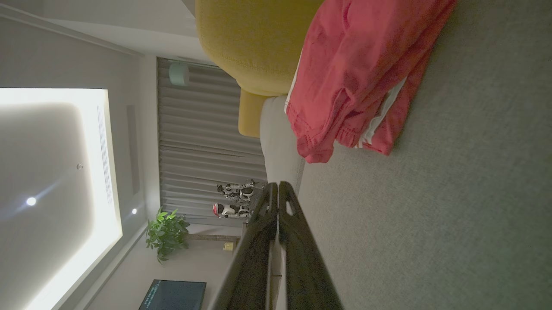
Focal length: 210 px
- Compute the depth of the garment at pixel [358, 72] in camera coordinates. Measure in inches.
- 5.7 inches
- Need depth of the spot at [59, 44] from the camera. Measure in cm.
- 189.9 centimeters
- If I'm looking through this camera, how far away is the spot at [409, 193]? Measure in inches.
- 6.4 inches
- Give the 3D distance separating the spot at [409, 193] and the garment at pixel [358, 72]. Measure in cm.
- 9.8 centimeters
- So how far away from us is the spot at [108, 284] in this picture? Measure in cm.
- 275.1 centimeters
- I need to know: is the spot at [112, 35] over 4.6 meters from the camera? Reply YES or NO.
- NO
